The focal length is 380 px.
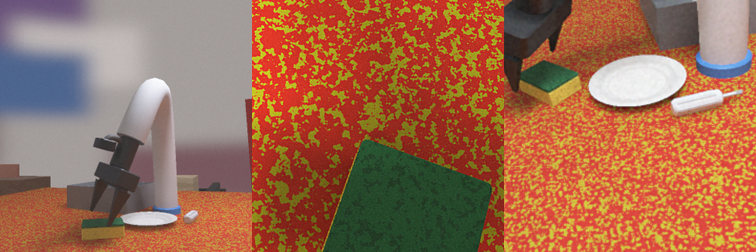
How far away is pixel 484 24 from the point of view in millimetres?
241

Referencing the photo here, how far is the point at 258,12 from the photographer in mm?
220

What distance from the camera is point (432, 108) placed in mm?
219

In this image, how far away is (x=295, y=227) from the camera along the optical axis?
18.8 cm

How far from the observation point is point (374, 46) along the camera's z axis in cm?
22.5

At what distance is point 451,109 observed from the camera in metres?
0.22

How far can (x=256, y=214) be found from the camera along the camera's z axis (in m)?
0.19

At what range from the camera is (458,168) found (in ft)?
0.69
